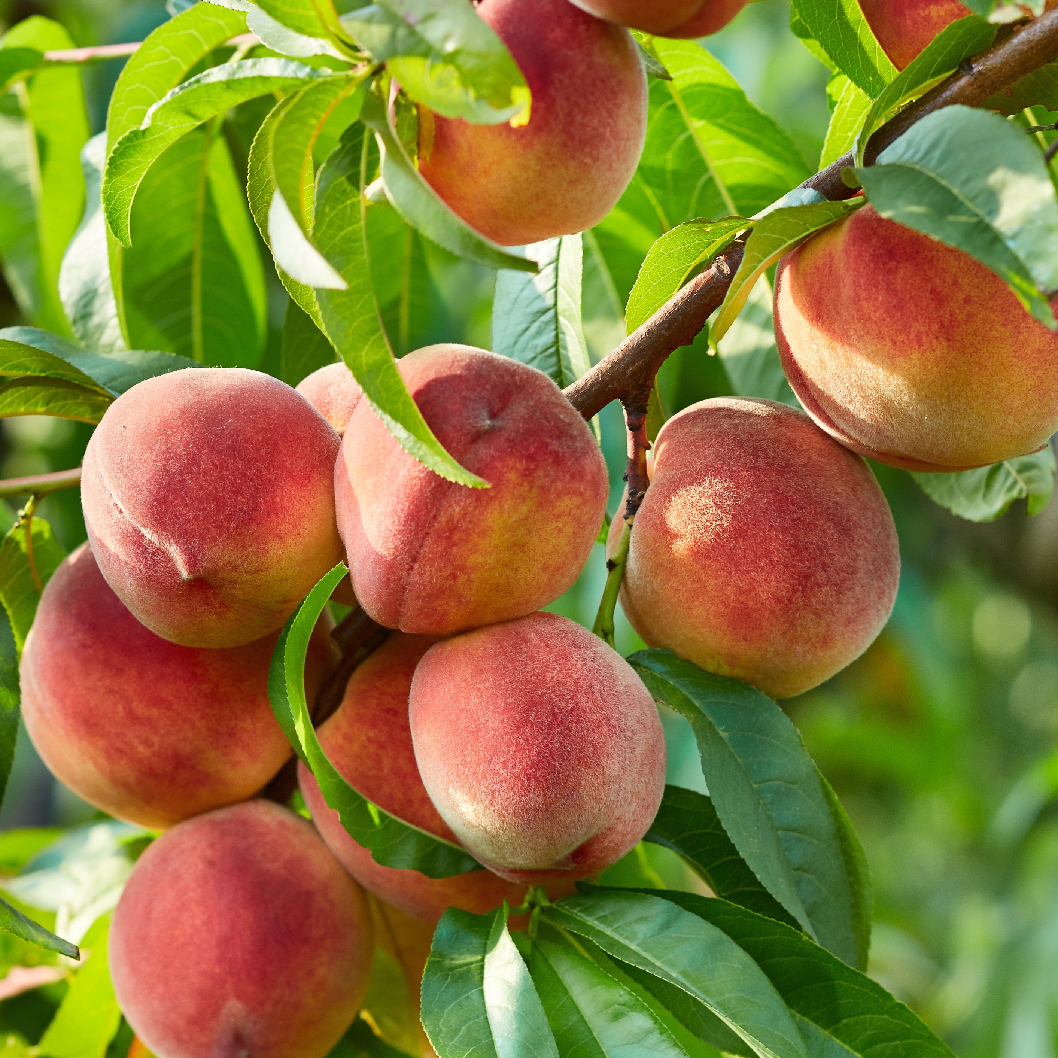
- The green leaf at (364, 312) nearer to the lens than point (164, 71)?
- Yes.
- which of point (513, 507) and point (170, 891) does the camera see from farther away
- Point (170, 891).
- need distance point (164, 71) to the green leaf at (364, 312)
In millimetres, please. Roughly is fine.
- 182 millimeters.
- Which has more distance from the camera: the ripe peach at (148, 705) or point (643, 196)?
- Point (643, 196).
